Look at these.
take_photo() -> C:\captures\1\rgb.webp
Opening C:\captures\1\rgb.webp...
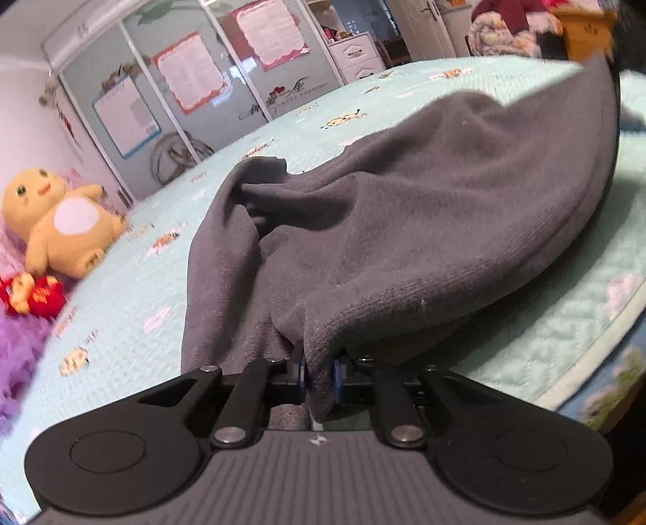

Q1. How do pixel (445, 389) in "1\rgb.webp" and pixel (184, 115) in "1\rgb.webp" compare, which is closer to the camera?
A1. Pixel (445, 389) in "1\rgb.webp".

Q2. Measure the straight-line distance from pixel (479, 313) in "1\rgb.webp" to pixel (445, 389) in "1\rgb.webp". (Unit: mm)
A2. 113 millimetres.

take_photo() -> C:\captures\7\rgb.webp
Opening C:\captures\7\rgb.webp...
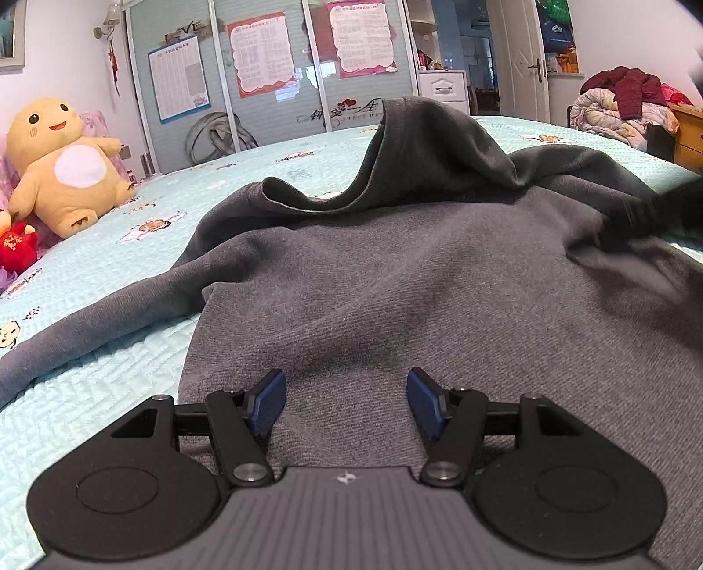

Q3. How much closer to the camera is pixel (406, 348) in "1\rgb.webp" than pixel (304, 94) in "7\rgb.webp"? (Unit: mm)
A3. 1836 millimetres.

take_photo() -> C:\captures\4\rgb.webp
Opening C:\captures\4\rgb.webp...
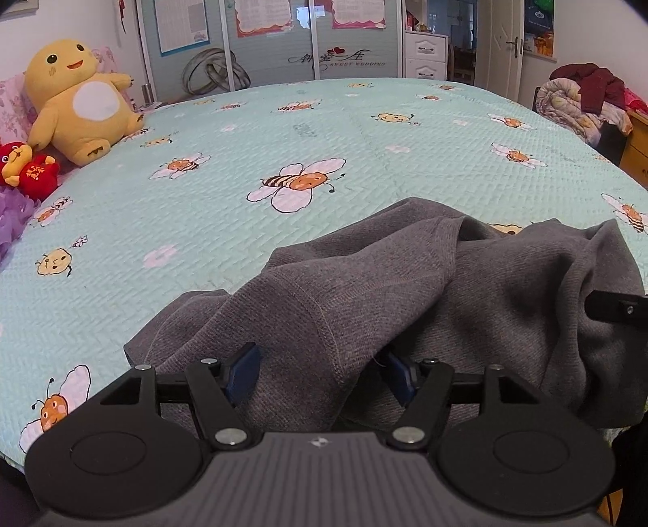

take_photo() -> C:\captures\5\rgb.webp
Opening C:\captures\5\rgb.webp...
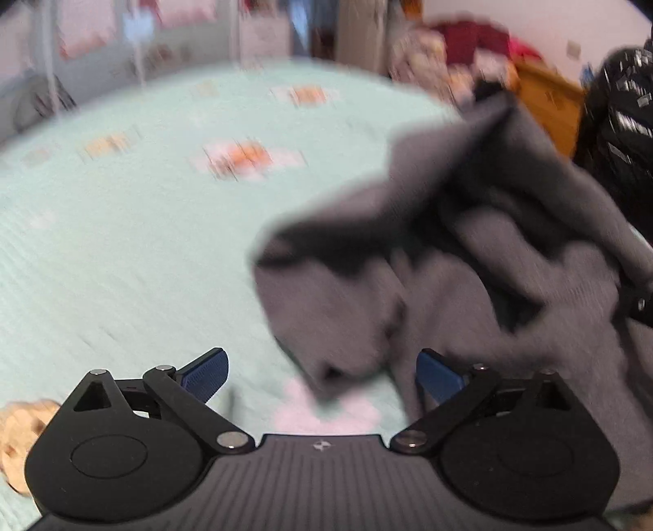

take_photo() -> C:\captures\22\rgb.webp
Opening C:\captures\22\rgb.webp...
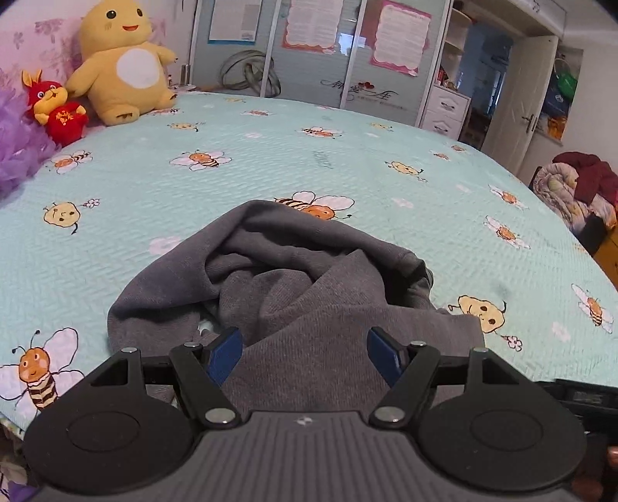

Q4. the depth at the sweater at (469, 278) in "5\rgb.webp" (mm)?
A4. 176 millimetres.

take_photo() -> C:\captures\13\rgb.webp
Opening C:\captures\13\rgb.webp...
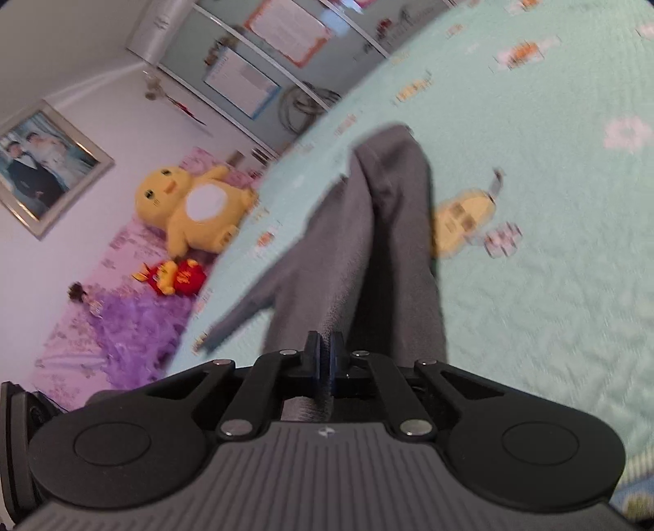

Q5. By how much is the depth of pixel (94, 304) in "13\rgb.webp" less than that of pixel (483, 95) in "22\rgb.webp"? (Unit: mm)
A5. 2410 millimetres.

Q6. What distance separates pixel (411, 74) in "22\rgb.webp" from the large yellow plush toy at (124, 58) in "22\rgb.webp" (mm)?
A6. 2135 millimetres.

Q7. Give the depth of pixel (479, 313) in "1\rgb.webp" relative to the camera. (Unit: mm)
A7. 173 millimetres.

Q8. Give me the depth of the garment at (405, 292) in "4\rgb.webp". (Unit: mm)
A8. 170 millimetres.

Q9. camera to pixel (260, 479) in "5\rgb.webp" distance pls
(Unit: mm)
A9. 48 millimetres.

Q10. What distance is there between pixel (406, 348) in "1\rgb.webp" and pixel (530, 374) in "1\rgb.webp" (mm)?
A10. 79 millimetres.

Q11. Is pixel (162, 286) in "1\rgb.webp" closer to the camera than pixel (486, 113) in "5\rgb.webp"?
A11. No.

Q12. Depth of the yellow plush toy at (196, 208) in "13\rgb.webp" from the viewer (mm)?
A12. 1375 millimetres.

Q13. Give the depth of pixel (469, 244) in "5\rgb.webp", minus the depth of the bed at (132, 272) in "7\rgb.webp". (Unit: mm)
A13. -158 millimetres.

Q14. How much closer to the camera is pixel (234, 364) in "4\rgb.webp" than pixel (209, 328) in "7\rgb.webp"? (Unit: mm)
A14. 80 millimetres.

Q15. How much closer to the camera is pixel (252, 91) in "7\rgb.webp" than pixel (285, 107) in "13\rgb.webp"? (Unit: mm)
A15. 418 millimetres.

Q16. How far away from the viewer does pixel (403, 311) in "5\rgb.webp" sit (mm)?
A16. 162 millimetres.

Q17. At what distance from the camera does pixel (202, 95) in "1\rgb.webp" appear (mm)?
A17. 1981 millimetres.

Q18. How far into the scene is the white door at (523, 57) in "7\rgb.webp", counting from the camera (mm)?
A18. 1918 millimetres.

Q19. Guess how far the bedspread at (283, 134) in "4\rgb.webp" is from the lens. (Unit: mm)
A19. 690 millimetres.

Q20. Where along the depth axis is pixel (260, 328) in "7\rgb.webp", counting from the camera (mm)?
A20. 195 millimetres.

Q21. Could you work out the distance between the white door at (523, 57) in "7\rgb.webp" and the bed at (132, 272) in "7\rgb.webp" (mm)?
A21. 3130 millimetres.

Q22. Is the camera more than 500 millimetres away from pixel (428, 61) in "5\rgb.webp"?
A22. Yes.

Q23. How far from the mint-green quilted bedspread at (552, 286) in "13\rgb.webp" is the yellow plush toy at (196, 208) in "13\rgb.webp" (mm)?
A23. 1479 millimetres.

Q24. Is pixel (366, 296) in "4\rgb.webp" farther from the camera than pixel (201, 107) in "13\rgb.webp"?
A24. No.

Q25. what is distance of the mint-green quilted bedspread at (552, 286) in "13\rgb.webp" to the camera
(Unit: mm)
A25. 173 millimetres.

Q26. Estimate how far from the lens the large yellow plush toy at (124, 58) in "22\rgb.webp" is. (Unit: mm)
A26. 747 millimetres.

